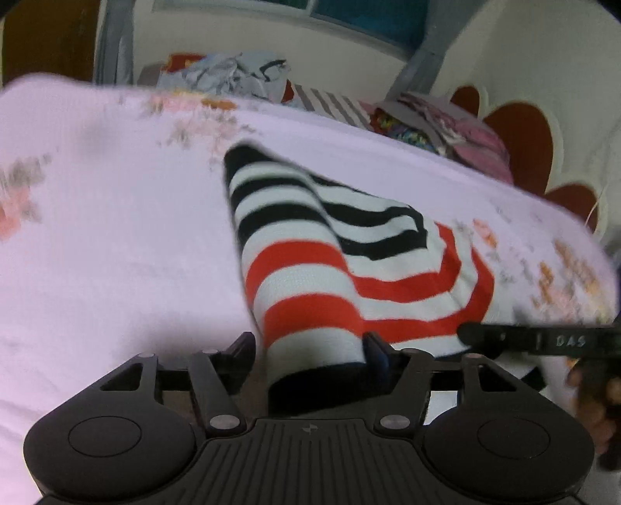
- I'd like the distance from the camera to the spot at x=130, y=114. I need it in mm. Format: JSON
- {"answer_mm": 265}
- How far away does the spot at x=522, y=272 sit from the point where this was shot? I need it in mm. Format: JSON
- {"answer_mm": 358}
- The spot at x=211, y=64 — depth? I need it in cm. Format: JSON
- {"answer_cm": 87.4}
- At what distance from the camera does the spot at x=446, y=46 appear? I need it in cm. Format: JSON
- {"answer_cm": 134.1}
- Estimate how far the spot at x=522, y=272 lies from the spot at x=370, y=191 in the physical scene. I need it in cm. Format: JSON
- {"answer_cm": 27.2}
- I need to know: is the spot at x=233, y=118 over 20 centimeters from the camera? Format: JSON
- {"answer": true}
